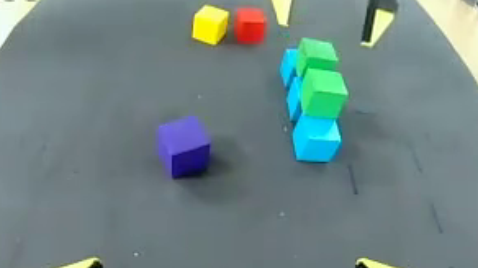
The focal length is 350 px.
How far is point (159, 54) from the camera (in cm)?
35.2
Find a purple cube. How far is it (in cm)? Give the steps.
Position in the image: (182, 138)
Edge pixels: (177, 119), (191, 174)
Span in the image = sqrt((191 - 177)**2 + (174 - 119)**2) = 57 px
True span ~ 4.3 cm
Distance from the camera = focal length * true span / span in the image = 350 * 4.3 / 57 = 26.4 cm
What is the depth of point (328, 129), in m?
0.280
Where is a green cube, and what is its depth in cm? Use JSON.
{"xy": [323, 90], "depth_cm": 26.5}
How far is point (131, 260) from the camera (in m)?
0.213
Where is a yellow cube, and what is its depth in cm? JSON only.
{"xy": [210, 20], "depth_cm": 36.0}
